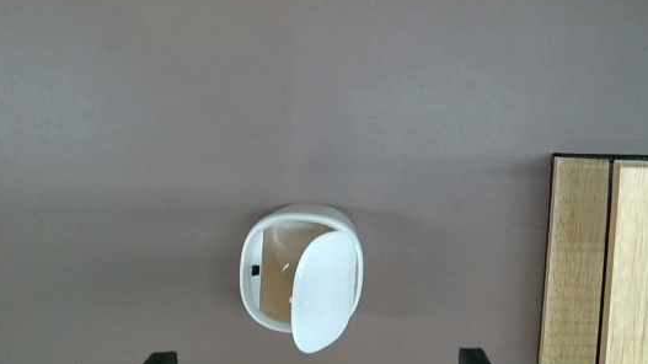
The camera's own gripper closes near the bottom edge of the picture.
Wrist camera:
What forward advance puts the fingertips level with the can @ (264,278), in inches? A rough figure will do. Around 14 in.
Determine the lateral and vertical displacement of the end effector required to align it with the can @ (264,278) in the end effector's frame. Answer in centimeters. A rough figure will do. Left 9 cm; down 9 cm.
